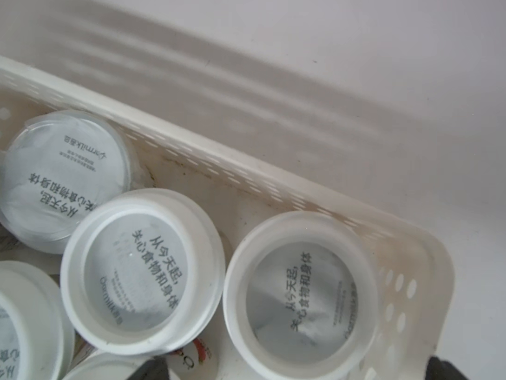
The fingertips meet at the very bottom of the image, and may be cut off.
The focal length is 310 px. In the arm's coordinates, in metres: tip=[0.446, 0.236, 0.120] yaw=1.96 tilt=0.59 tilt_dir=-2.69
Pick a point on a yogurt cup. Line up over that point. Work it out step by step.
Yogurt cup: at (302, 279)
Going straight down, the gripper lands at: (296, 335)
Offset right in the image: about 0.003 m
Offset up in the image: about 0.023 m
Image right, in the arm's axes = (cos(yaw), sin(yaw)) = (cos(1.96), sin(1.96)) = (-0.379, 0.925)
Image up, in the arm's axes = (-sin(yaw), cos(yaw)) = (-0.925, -0.379)
Move = offset right * image right + offset up * image up = 0.003 * (-0.379, 0.925) + 0.023 * (-0.925, -0.379) = (-0.022, -0.006) m
New position = tip + move = (0.446, 0.236) + (-0.022, -0.006) = (0.424, 0.230) m
Distance to move = sqrt((-0.022)^2 + (-0.006)^2) = 0.023 m
Lined up before the move (within 0.02 m)? 0.023 >= 0.02, so no
